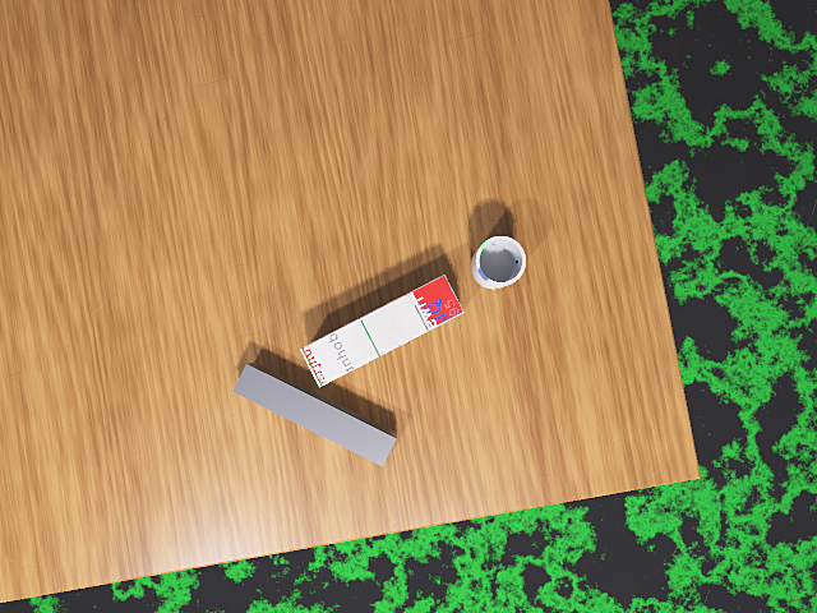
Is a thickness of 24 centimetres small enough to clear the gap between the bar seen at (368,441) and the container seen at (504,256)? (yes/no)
no
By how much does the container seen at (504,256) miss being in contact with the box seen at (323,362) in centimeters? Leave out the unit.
2
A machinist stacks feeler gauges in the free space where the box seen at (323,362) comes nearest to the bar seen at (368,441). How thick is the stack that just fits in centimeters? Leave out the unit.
1
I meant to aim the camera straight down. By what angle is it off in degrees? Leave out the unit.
2
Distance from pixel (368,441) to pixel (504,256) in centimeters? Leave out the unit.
18
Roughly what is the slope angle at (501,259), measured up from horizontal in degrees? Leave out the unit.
0
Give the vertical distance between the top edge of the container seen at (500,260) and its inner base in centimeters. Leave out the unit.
3
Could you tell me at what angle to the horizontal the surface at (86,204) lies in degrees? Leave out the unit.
0
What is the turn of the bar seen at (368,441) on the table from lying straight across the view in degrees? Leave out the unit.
26
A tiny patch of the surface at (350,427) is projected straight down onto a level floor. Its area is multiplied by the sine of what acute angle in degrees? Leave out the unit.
90
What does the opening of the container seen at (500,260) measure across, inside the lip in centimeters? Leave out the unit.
3
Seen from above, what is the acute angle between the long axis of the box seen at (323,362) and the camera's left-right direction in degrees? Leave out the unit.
27
